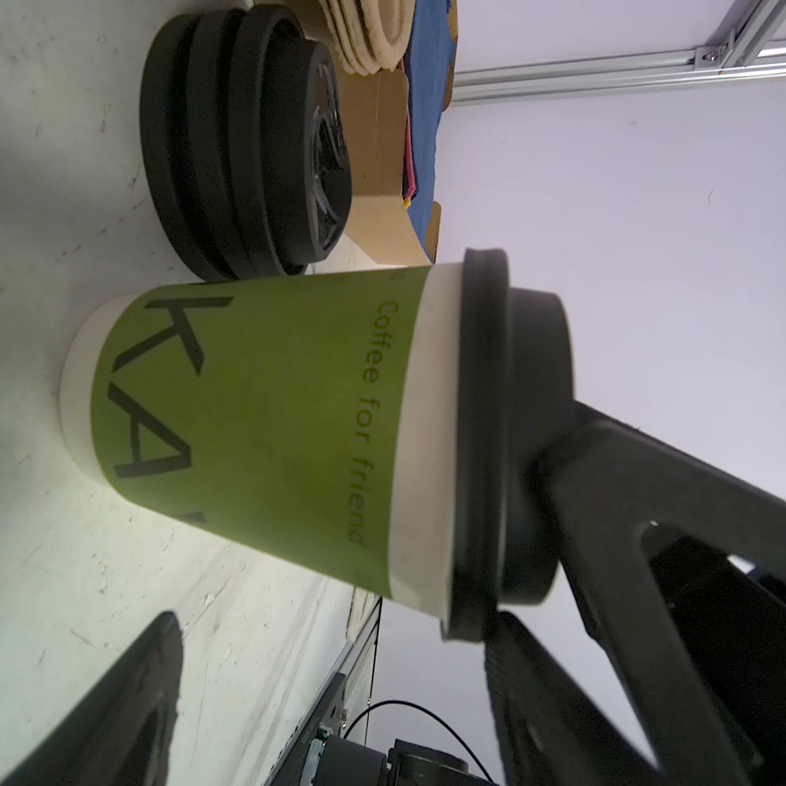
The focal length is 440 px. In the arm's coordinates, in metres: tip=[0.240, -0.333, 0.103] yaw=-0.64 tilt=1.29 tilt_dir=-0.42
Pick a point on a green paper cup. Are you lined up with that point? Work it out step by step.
Green paper cup: at (266, 437)
Where the gripper would land if it went straight down: (340, 637)
Gap right in the picture ~ 0.004 m
Gap up in the picture ~ 0.040 m
Picture right, in the arm's axes = (cos(yaw), sin(yaw)) = (cos(-0.64), sin(-0.64)) = (0.802, -0.597)
Picture up, in the arm's axes = (-sin(yaw), cos(yaw)) = (0.597, 0.802)
Move = gap right * picture right + gap up * picture up = 0.004 * (0.802, -0.597) + 0.040 * (0.597, 0.802) = (0.027, 0.030) m
Goal = tip + move = (0.240, -0.333) + (0.027, 0.030) = (0.267, -0.303) m
Distance to move = sqrt(0.027**2 + 0.030**2) = 0.040 m
Lined up (within 0.02 m)? 0.040 >= 0.02, so no
